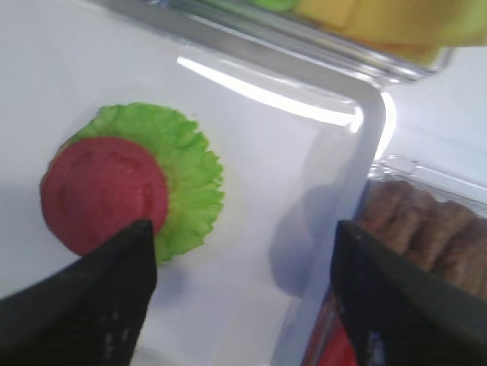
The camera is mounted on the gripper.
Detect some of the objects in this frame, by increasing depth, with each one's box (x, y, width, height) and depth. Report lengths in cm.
1. yellow cheese slice: [295, 0, 192, 47], 21.2 cm
2. red tomato slice: [41, 137, 127, 118], 25.1 cm
3. green lettuce leaf: [68, 103, 156, 161], 26.3 cm
4. white tray: [0, 0, 385, 366], 28.4 cm

